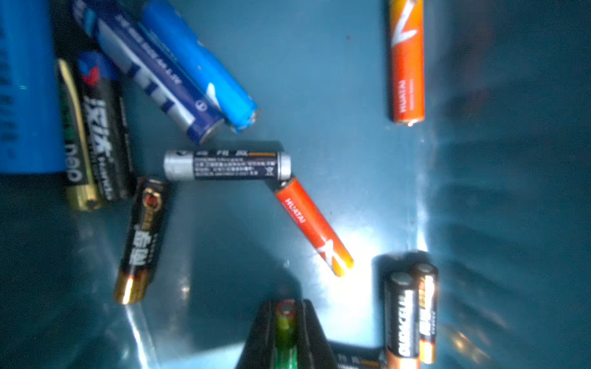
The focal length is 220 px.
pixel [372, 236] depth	9.5 cm
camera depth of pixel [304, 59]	8.0 cm
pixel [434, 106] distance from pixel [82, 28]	12.4 cm
